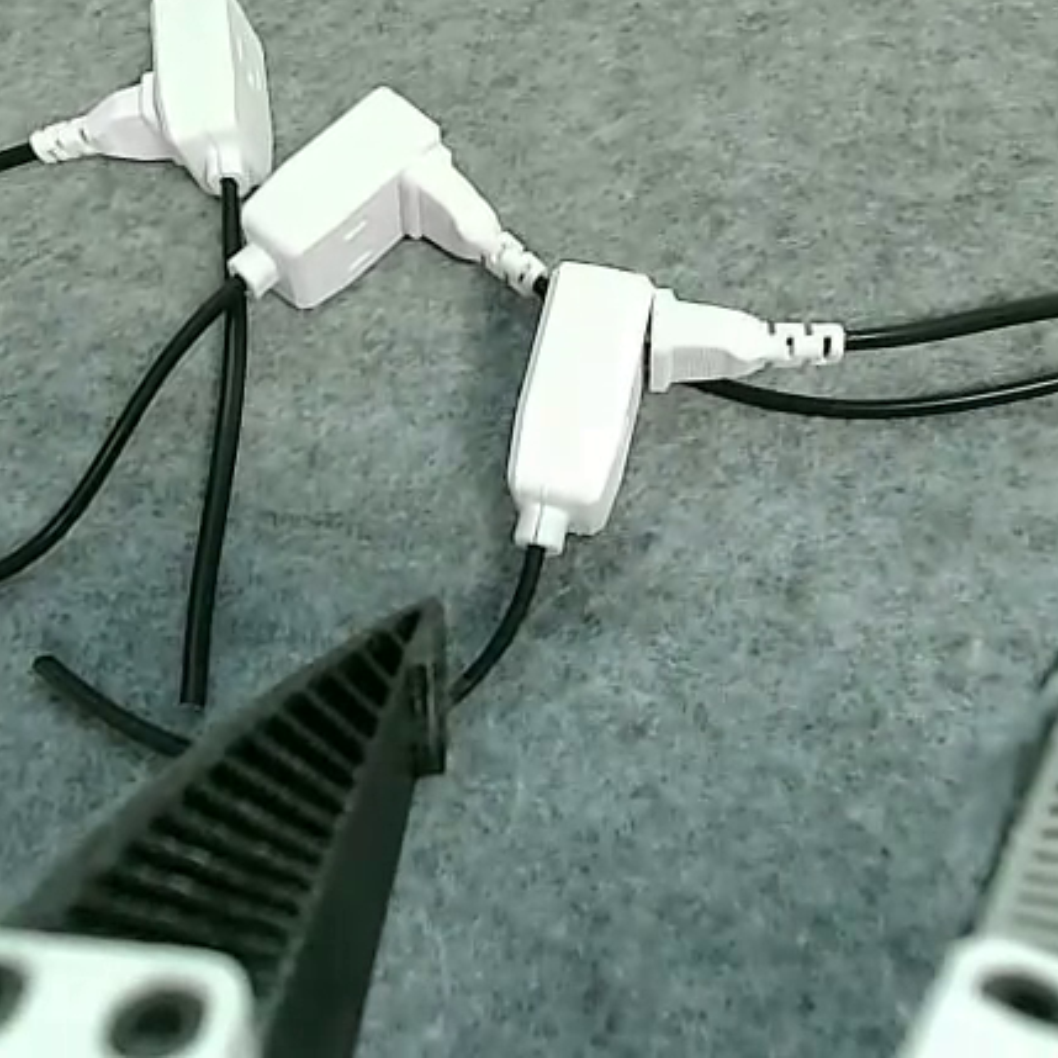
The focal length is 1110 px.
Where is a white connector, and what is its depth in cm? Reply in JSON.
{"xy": [378, 181], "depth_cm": 24.6}
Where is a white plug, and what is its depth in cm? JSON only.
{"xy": [196, 114], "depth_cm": 26.3}
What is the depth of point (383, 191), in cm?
24.8
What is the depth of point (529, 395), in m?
0.21
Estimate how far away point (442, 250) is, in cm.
26.6
